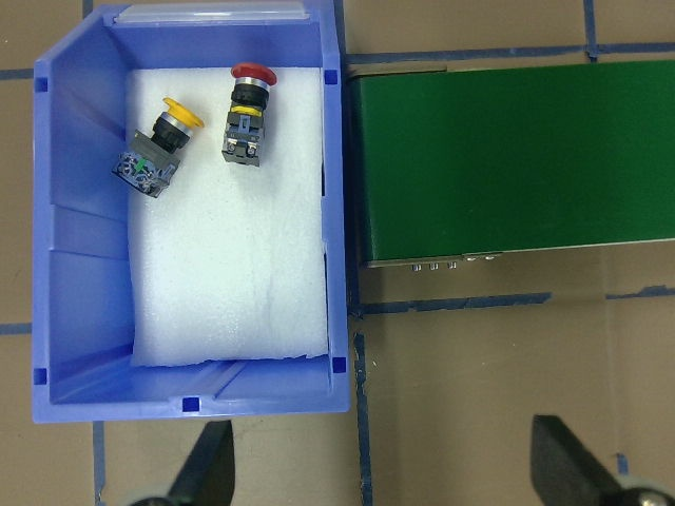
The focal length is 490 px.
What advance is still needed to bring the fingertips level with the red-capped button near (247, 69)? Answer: Around 258 mm
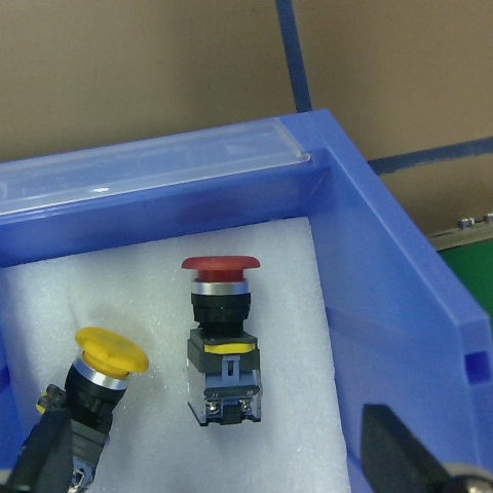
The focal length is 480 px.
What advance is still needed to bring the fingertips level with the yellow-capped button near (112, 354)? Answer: Around 56 mm
